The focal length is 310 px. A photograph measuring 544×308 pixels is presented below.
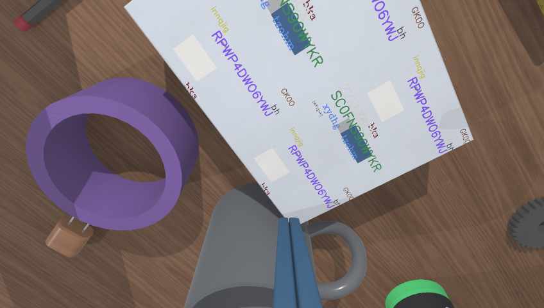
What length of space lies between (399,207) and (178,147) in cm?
18.8

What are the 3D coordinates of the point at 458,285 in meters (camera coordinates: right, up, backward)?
(0.183, -0.129, -0.304)

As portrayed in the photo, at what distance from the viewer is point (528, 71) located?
0.214 m

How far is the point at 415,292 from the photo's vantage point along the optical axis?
0.952 ft

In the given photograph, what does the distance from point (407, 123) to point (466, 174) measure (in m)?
0.114

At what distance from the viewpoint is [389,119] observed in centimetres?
17.5

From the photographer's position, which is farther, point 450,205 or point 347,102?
point 450,205

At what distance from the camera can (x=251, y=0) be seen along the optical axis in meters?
0.150

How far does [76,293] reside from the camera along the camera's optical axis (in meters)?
0.316

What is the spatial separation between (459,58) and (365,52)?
9.5cm

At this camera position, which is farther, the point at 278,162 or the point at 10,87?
the point at 10,87

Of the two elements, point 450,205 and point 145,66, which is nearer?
point 145,66

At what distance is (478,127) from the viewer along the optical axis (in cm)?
23.2

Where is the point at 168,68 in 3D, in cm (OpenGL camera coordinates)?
(-7.2, 6.0, -21.6)

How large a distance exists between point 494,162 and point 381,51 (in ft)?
0.520

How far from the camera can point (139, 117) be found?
0.181m

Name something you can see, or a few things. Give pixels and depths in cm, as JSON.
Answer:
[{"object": "mug", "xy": [253, 254], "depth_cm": 18.3}, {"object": "gear", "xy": [528, 224], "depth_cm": 26.0}, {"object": "box", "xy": [313, 90], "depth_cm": 16.8}, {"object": "charger", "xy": [69, 236], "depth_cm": 26.1}]

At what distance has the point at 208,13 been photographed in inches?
5.99
